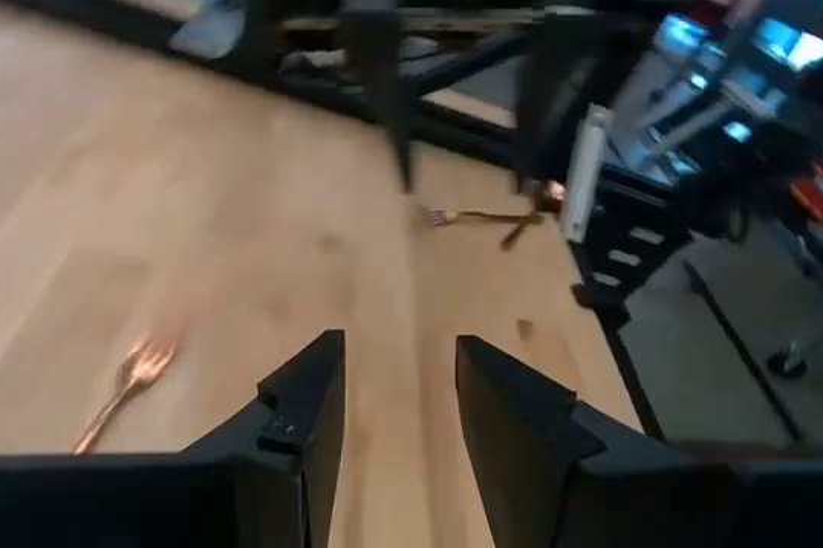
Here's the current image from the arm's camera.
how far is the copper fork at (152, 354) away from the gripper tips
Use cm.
22.4 cm
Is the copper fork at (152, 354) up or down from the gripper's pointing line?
down
